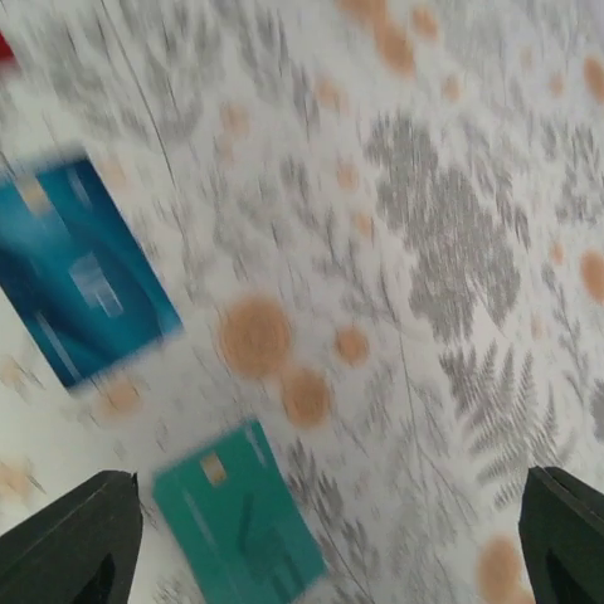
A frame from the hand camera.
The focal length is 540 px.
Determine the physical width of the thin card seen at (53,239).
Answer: 5 cm.
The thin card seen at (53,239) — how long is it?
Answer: 8 cm.
